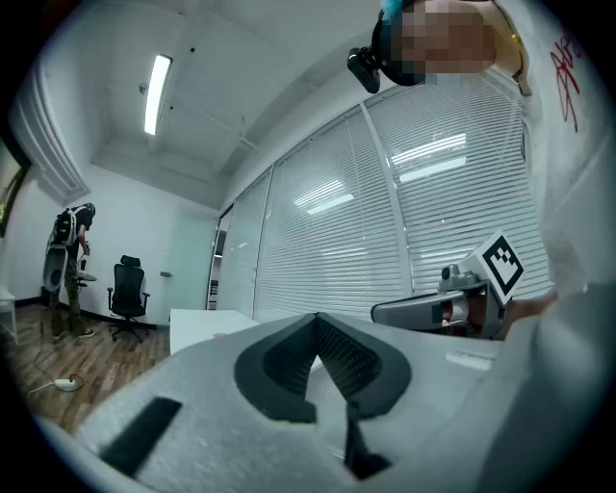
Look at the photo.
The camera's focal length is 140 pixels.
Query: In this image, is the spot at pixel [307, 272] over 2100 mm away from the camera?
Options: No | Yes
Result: No
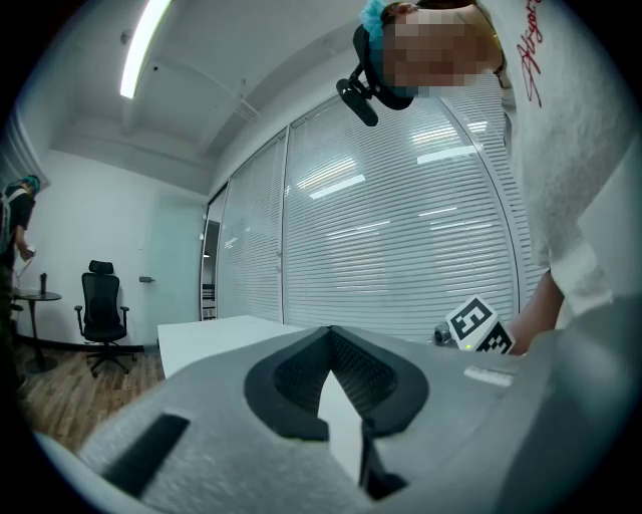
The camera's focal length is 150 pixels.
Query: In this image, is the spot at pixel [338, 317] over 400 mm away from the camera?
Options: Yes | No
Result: Yes
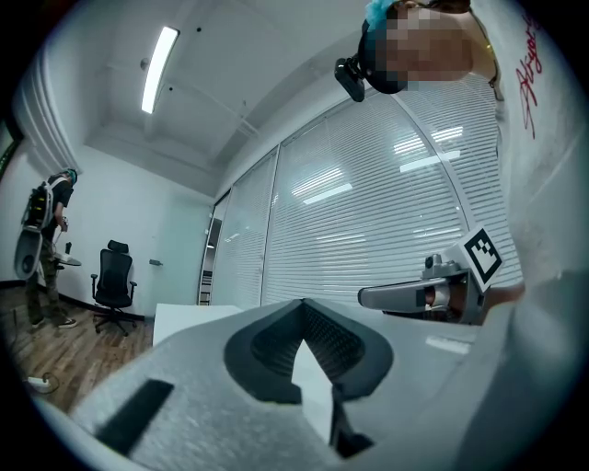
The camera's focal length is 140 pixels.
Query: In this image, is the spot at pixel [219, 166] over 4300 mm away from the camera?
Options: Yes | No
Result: No
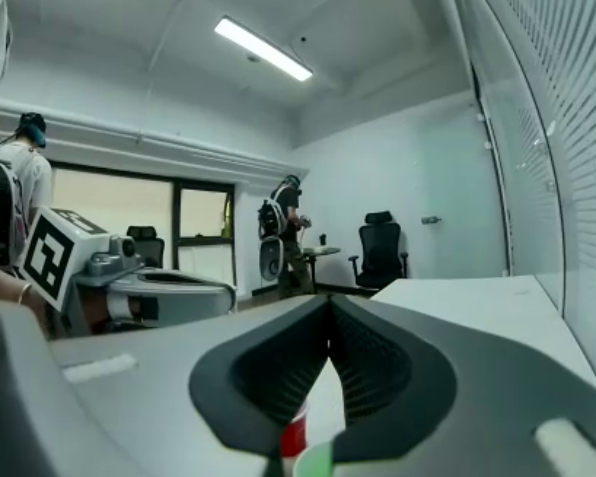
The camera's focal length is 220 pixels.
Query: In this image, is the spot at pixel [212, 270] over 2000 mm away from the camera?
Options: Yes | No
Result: Yes
